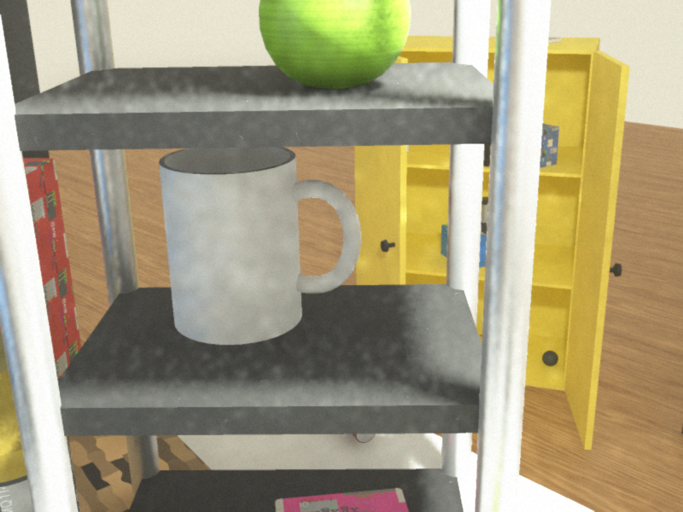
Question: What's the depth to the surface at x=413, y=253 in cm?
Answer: Around 209.0 centimeters.

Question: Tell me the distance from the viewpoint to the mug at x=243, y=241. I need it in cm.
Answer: Around 43.4 centimeters.

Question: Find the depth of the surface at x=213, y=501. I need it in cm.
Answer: Around 54.9 centimeters.

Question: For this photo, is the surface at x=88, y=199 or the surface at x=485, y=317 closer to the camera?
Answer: The surface at x=485, y=317.

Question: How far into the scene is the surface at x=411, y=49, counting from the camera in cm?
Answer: Around 180.4 centimeters.

